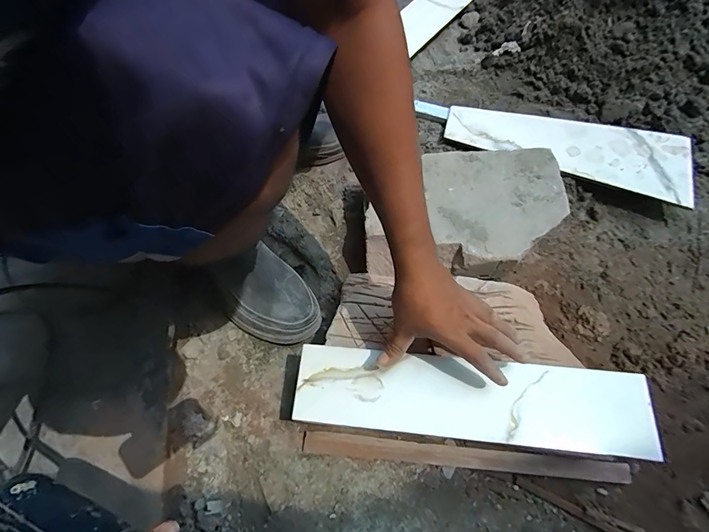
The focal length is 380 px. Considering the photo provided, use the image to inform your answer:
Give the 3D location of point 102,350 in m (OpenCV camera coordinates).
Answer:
(-0.342, 0.115, 0.518)

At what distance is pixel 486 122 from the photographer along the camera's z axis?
70.4 cm

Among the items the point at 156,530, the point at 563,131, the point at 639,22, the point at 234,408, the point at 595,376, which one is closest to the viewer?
the point at 156,530

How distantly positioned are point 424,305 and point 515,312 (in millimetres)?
183

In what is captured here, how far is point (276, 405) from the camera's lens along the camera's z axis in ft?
1.692

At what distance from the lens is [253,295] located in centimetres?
54.4

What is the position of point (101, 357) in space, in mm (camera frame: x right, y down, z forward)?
(-344, 124, 518)

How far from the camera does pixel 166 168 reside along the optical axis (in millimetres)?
188

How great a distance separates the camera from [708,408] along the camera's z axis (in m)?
0.512

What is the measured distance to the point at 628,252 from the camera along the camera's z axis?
61.0 centimetres

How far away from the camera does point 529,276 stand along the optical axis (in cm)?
59.6

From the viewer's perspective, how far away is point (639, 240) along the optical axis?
62.2cm

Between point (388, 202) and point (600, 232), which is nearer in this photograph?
point (388, 202)

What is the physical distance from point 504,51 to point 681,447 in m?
0.759

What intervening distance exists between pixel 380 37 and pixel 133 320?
461 mm

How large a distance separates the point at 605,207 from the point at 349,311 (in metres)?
0.483

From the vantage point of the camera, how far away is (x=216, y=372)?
53.8cm

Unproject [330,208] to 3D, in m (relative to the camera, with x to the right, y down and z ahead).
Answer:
(-0.043, -0.101, 0.677)

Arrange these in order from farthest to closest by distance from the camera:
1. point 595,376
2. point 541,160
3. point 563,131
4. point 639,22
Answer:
1. point 639,22
2. point 563,131
3. point 541,160
4. point 595,376

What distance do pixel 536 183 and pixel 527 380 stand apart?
297 millimetres

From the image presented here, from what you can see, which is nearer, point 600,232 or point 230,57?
point 230,57

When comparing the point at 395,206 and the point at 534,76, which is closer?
the point at 395,206

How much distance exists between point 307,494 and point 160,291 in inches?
12.98
